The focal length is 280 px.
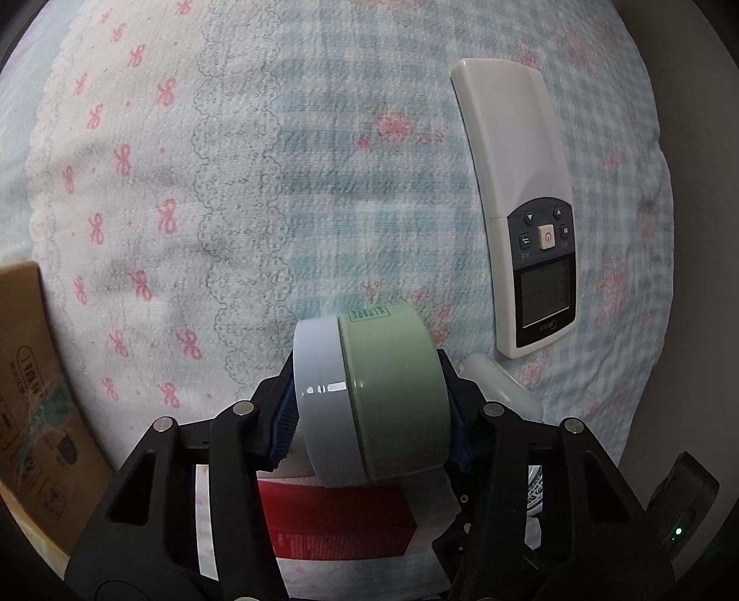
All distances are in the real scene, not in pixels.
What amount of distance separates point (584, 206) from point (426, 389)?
0.16m

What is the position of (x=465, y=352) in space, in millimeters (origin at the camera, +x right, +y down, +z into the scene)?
(50, 36, 142)

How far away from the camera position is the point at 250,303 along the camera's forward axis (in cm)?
11.4

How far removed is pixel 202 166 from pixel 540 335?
0.18 metres

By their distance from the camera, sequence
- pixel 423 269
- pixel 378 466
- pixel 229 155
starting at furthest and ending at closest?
pixel 423 269 > pixel 229 155 > pixel 378 466

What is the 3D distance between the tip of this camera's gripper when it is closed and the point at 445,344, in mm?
39

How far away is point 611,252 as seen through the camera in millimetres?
153

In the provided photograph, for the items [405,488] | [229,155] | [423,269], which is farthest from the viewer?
[405,488]

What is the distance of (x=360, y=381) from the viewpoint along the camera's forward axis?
0.08m

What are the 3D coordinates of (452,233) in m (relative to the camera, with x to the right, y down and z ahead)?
(0.038, -0.023, 0.126)

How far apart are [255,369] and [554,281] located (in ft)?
0.51

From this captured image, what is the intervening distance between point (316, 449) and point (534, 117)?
0.552 feet

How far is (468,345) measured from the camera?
141 mm

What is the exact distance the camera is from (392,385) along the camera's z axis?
0.08m

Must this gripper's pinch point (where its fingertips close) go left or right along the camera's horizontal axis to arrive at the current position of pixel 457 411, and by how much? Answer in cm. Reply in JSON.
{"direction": "right", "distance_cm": 2.6}

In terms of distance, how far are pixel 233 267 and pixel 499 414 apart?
0.366 ft

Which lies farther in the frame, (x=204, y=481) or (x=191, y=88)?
(x=204, y=481)

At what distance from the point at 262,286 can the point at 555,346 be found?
178 millimetres

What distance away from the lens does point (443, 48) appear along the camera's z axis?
0.10m

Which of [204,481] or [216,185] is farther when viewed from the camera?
[204,481]

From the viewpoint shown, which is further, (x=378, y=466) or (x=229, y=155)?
(x=229, y=155)

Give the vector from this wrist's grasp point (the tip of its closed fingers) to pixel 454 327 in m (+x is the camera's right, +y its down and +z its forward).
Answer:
(0.042, -0.013, 0.006)

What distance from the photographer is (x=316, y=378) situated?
7.7 cm

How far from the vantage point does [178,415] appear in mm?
118

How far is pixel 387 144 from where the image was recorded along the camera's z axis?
0.11 meters

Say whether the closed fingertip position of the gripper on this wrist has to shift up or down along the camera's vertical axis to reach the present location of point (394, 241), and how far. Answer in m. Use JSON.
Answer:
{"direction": "up", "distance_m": 0.053}

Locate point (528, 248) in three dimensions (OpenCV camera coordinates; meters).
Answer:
(0.075, -0.016, 0.120)
